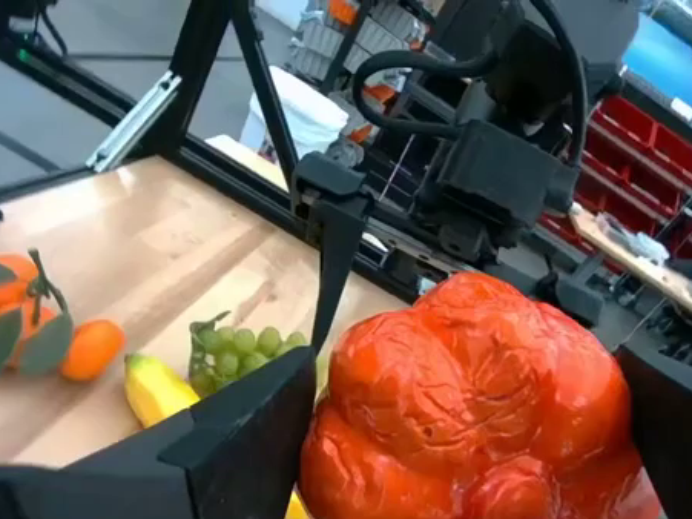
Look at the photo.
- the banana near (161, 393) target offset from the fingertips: Left: 7.2 inches; down: 5.4 inches; forward: 7.5 inches
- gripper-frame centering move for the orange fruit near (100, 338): Left: 8.8 inches; down: 3.9 inches
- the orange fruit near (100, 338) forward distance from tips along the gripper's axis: 7.9 inches
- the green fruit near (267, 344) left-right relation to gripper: Left
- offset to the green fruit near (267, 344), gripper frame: Left: 5.0 inches; down: 5.1 inches; forward: 9.9 inches
